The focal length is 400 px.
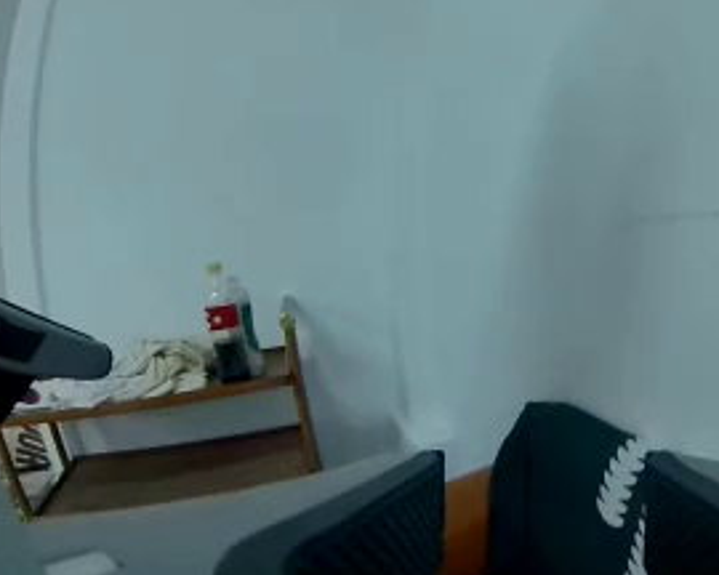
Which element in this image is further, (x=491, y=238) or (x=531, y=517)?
(x=491, y=238)

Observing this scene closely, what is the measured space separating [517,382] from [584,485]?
0.841ft

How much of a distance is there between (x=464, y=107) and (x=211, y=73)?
694mm

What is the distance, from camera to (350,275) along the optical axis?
115.0cm

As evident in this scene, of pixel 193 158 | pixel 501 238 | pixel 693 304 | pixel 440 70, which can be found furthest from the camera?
pixel 193 158

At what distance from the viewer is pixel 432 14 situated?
85.0 cm

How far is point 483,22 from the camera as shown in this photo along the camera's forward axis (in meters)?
0.64

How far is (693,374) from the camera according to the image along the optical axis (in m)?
0.31

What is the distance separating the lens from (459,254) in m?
0.81

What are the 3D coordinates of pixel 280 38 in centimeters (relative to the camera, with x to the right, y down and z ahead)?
(-25.7, -64.9, 105.4)

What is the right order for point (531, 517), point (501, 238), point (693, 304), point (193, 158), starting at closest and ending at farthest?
point (693, 304)
point (531, 517)
point (501, 238)
point (193, 158)

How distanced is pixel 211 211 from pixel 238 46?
42.8 cm

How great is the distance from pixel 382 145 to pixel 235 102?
1.314 ft

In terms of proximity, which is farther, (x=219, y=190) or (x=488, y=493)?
(x=219, y=190)

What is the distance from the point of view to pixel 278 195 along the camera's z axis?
1.10 meters

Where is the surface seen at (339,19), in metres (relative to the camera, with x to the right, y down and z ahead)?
(-0.111, -0.741, 1.072)

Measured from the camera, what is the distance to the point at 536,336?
58.6 cm

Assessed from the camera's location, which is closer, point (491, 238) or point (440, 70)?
point (491, 238)

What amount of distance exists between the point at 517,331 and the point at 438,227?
0.34m

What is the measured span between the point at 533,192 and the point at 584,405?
1.078 feet

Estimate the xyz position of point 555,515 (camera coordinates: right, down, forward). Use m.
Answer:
(0.228, 0.310, 0.453)

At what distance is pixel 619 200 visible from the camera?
1.277 feet

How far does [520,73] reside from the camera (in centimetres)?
54.8
